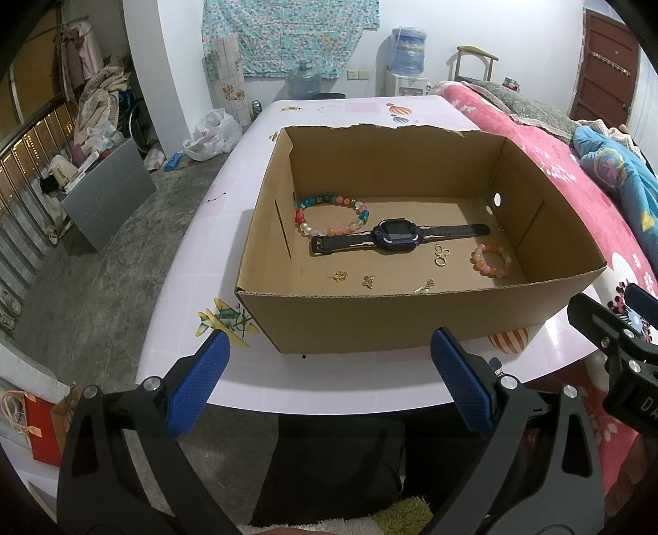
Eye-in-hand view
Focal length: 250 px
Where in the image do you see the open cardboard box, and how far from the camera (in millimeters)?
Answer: (411, 321), 161 mm
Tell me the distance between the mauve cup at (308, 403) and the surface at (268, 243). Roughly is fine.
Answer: not found
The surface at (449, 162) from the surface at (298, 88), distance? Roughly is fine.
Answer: 1777 mm
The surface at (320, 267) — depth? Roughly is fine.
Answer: 276 mm
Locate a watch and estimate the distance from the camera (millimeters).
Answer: (397, 238), 276 mm
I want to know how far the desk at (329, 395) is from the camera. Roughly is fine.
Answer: 196 mm
